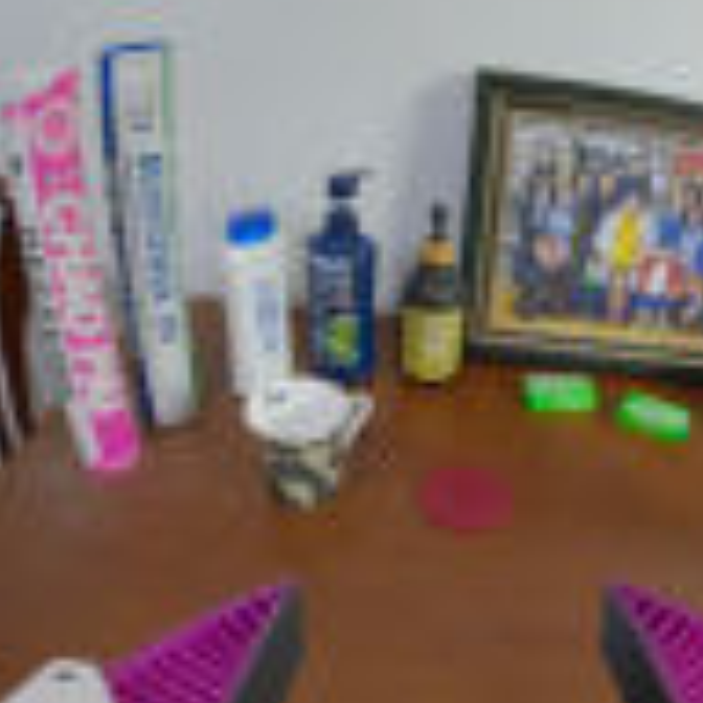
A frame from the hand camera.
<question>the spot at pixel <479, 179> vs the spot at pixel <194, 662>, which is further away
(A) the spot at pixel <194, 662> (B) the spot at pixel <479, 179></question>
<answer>B</answer>
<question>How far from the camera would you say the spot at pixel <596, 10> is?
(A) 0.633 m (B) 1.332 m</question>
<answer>A</answer>
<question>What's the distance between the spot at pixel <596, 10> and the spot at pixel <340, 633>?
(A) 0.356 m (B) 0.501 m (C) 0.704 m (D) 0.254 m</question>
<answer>C</answer>
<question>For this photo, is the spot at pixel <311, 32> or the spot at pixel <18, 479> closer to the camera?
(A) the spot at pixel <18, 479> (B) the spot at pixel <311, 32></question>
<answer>A</answer>
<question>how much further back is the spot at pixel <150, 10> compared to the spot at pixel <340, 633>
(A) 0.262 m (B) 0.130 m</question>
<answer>A</answer>
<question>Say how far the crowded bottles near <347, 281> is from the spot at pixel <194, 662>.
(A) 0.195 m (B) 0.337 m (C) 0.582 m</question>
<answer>C</answer>
